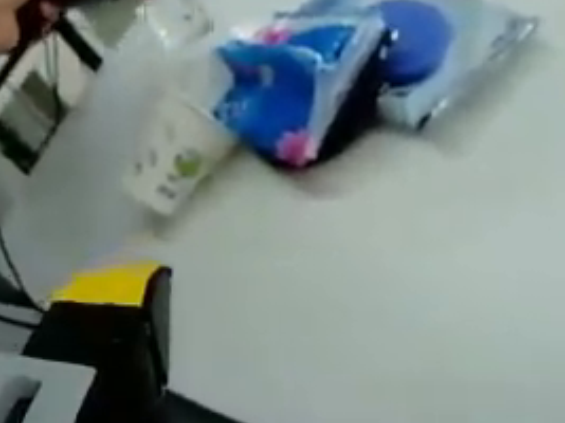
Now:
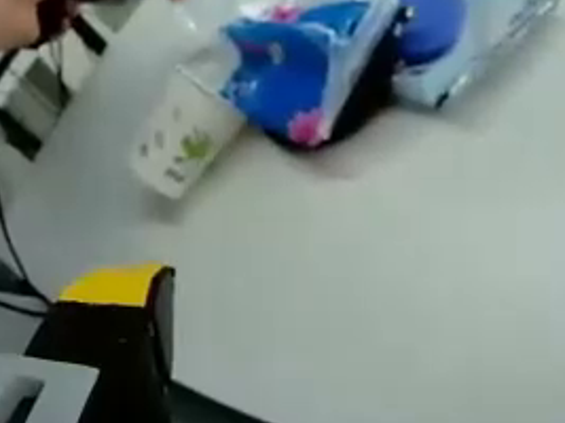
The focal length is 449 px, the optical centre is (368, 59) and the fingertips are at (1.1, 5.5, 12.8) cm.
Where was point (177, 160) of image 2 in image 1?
[169, 178]
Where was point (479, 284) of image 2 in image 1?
[464, 298]
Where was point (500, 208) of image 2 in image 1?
[482, 225]
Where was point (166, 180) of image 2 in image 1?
[158, 197]
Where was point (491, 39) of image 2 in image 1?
[474, 61]
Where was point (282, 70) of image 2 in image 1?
[271, 92]
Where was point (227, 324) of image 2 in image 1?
[220, 337]
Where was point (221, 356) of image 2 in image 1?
[216, 366]
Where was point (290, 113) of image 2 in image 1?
[279, 133]
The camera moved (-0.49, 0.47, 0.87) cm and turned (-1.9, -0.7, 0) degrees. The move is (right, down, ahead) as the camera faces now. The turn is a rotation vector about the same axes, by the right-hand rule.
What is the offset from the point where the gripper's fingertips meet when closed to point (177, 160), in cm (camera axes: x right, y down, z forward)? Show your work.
Match in image 1: (169, 178)
Lens distortion: too large to triangulate
Depth ~ 28.2 cm
Right of the camera ~ -13.1 cm
Down from the camera ~ 6.9 cm
Offset = (right, down, depth) - fingertips = (-13.1, 6.9, 28.2) - (1.1, 5.5, 12.8) = (-14.2, 1.4, 15.4) cm
Would the fingertips close on that exact spot? no
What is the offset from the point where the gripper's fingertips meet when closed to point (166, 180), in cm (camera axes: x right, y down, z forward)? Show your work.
Match in image 1: (158, 197)
Lens distortion: too large to triangulate
Depth ~ 28.0 cm
Right of the camera ~ -14.0 cm
Down from the camera ~ 8.4 cm
Offset = (right, down, depth) - fingertips = (-14.0, 8.4, 28.0) - (1.1, 5.5, 12.8) = (-15.1, 2.9, 15.2) cm
Would the fingertips close on that exact spot? no
